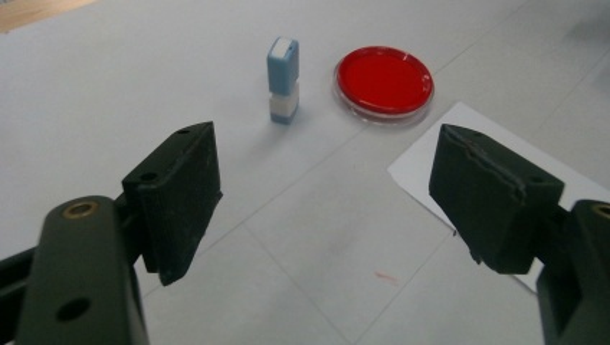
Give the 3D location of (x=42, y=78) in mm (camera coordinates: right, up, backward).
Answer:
(-213, 77, -251)

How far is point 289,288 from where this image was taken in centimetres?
17.2

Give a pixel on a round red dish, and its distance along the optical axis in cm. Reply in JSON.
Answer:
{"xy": [384, 81], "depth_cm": 24.5}

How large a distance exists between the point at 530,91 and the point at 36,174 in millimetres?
380

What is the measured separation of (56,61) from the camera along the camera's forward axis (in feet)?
0.862

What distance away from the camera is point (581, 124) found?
24.6cm

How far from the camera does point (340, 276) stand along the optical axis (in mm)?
176

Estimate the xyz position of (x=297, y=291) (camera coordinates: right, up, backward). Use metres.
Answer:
(-0.004, -0.065, -0.171)

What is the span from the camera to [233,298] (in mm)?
168

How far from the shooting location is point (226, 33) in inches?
11.43

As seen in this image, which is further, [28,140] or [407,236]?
[28,140]

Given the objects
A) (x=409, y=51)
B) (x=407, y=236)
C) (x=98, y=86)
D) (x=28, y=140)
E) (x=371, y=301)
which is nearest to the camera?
(x=371, y=301)

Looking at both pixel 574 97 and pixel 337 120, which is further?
pixel 574 97

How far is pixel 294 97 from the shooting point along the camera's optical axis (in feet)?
0.727

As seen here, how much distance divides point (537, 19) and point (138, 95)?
0.396 meters

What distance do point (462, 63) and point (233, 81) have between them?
204mm

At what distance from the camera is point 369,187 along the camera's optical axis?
0.208 meters

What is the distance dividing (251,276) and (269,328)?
29 millimetres
